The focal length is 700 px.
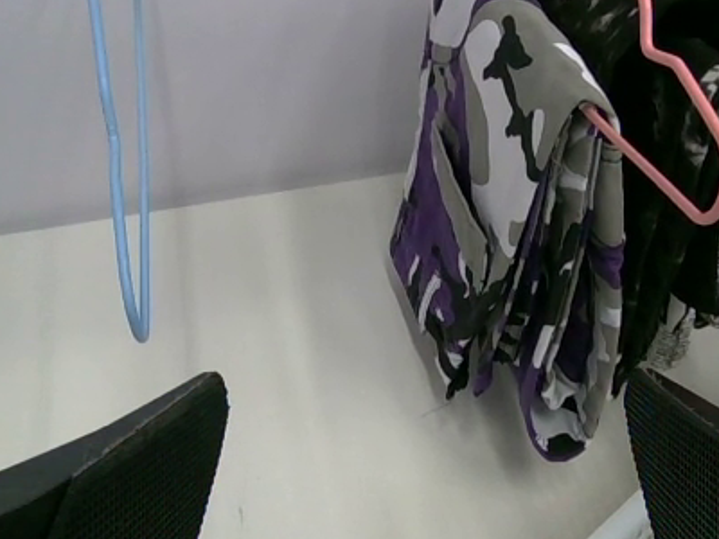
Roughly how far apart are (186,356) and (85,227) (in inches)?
8.99

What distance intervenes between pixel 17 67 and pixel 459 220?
17.60 inches

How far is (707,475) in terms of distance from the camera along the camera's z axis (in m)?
0.100

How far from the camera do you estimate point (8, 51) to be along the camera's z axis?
658 mm

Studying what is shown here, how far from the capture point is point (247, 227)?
2.470 feet

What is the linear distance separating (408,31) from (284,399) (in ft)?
1.286

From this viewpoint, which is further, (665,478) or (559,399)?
(559,399)

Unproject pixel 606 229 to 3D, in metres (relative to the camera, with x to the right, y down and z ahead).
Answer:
(0.133, -0.022, 0.369)

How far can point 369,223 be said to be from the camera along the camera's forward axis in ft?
2.455

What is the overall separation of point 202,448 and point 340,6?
24.66 inches

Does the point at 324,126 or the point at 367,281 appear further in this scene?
the point at 324,126

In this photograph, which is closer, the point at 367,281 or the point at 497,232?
the point at 497,232

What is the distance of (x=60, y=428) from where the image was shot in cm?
57.8

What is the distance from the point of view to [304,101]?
0.747 m

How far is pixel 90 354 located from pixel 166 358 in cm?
6.6

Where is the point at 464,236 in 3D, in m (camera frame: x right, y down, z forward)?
(0.069, -0.022, 0.458)

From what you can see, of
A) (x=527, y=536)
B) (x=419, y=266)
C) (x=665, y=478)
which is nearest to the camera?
(x=665, y=478)

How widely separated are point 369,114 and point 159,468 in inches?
27.17

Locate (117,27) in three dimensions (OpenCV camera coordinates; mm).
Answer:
(-215, -216, 663)

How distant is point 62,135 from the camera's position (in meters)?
0.718

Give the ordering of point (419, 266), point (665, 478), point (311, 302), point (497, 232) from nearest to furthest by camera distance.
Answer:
point (665, 478)
point (497, 232)
point (419, 266)
point (311, 302)

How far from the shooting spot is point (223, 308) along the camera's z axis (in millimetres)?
668

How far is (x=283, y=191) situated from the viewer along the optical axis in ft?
2.617
